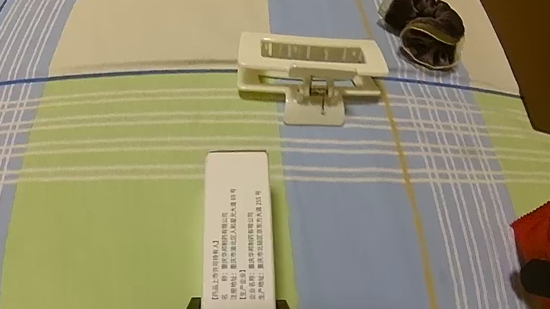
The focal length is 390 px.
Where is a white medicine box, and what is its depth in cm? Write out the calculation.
Location: (236, 241)
Opposite edges: (202, 282), (275, 282)
Size in the image = 275 - 202 = 73 px
Physical size ≈ 2.6 cm
Distance from the camera = focal length × physical size / size in the image = 390 × 2.6 / 73 = 13.9 cm
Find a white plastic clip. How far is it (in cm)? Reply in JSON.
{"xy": [312, 75], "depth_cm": 19.9}
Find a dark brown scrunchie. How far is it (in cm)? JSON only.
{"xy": [425, 23], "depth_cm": 21.5}
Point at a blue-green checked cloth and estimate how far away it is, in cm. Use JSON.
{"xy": [92, 221], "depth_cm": 18.8}
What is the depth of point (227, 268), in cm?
14.3
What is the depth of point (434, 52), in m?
0.231
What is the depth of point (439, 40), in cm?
21.8
